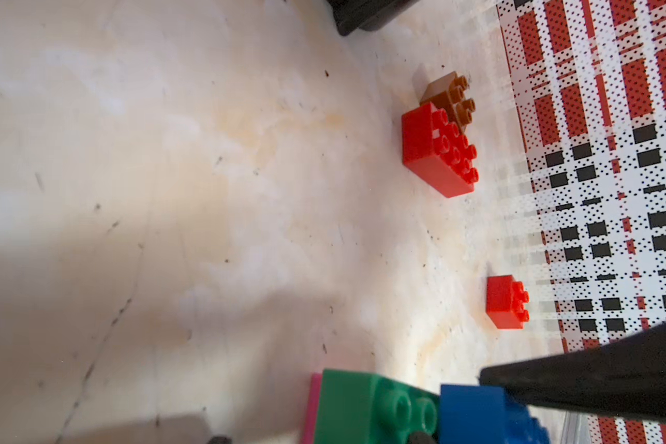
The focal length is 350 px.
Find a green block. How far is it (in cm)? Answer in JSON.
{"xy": [370, 410], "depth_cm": 9.6}
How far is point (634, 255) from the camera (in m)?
0.499
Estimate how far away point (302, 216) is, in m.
0.137
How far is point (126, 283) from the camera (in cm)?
8.7
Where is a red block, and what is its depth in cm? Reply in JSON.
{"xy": [440, 156], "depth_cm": 20.2}
